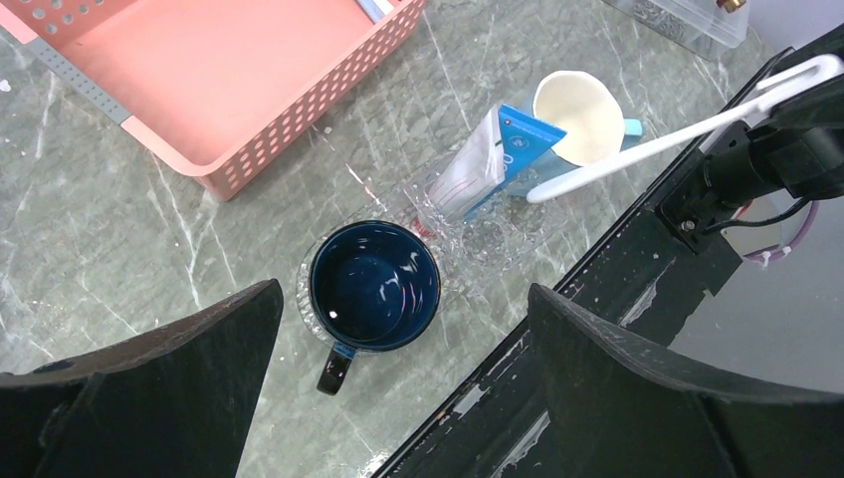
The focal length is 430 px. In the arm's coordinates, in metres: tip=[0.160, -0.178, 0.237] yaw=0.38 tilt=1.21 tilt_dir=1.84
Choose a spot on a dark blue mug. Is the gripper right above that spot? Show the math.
Dark blue mug: pixel (373, 279)
Where the gripper would land: (345, 339)
Offset right in the picture ~ 0.020 m
Offset up in the picture ~ 0.051 m
Picture right, in the arm's axes = (cos(yaw), sin(yaw)) = (cos(0.38), sin(0.38)) = (0.929, 0.371)
Picture up, in the arm's axes = (-sin(yaw), cos(yaw)) = (-0.371, 0.929)
Move = offset right * picture right + offset up * picture up = 0.020 * (0.929, 0.371) + 0.051 * (-0.371, 0.929) = (0.000, 0.055) m
Goal = tip + move = (0.160, -0.178) + (0.000, 0.055) = (0.160, -0.123) m
Length of the move = sqrt(0.000**2 + 0.055**2) = 0.055 m
Lined up (within 0.02 m)? 0.055 >= 0.02, so no
